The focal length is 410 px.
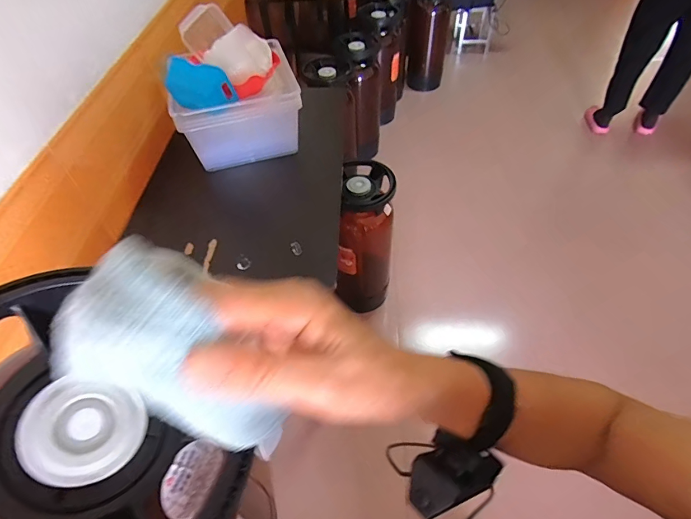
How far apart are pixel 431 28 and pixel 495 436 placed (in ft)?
8.056

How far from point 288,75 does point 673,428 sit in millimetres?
987

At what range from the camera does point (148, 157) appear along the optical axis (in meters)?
1.026

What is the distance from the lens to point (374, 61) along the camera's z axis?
1898 millimetres

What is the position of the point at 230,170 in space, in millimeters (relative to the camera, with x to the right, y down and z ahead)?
(-302, -234, 1070)

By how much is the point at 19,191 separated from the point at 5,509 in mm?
598

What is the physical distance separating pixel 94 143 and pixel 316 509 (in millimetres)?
1103

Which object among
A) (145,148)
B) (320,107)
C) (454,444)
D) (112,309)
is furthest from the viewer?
(320,107)

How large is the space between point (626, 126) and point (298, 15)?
6.352 ft

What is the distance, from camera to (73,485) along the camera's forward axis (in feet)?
0.861

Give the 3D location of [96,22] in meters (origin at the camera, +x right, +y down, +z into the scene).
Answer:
(-0.548, -0.520, 0.893)

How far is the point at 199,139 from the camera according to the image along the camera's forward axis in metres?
0.979

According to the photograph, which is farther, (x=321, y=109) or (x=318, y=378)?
(x=321, y=109)

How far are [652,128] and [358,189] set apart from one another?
1.818 metres

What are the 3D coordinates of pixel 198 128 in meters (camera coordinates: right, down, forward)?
(-0.345, -0.307, 0.952)

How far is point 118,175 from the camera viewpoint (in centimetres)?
91.9

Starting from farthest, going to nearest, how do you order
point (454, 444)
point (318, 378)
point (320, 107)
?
point (320, 107) → point (454, 444) → point (318, 378)

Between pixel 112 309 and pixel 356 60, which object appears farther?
pixel 356 60

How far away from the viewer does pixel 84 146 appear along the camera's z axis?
81.8cm

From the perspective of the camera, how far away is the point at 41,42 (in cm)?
75.3

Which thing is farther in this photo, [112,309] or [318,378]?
[318,378]

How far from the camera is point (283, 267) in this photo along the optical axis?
856 mm

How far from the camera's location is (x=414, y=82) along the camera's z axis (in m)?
2.486
